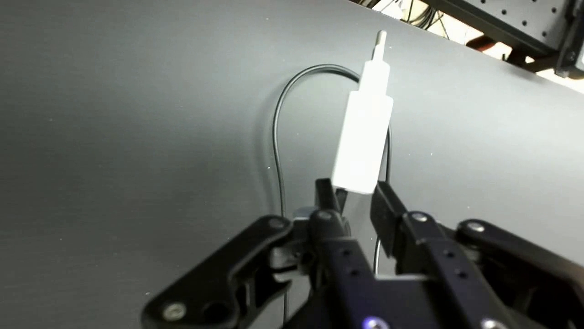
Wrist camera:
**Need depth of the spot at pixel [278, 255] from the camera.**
Maybe 115 mm.

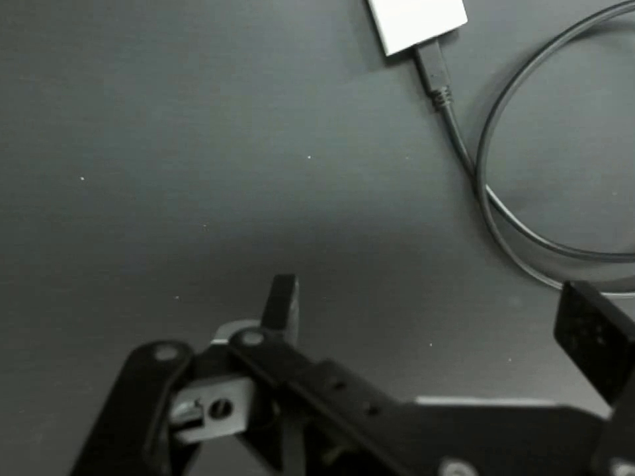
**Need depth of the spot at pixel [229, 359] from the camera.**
Maybe 113 mm.

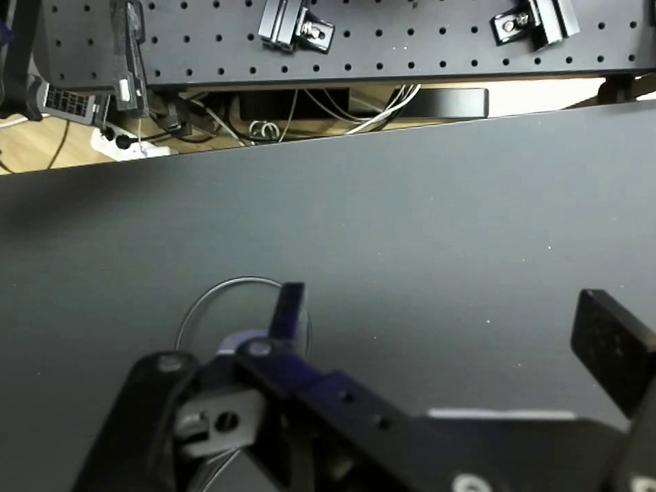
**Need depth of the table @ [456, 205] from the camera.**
Maybe 512 mm.

